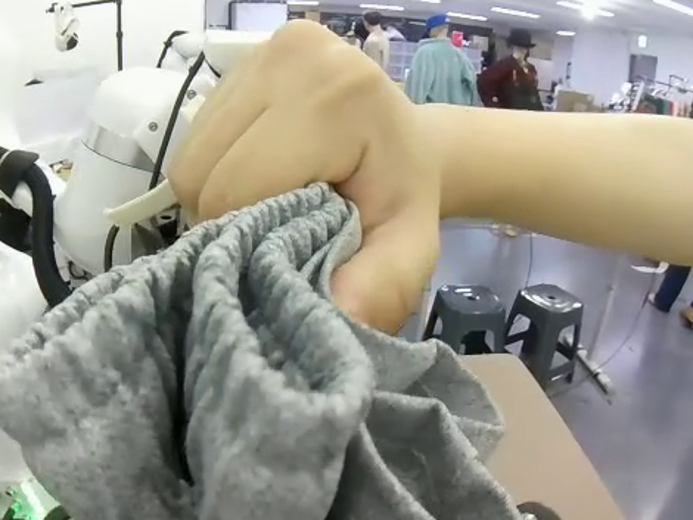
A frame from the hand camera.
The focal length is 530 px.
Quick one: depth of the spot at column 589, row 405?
2.22 meters
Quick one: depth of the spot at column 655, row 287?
3.47 meters
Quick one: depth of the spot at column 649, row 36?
5.93 meters
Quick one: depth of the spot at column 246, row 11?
6.82 meters
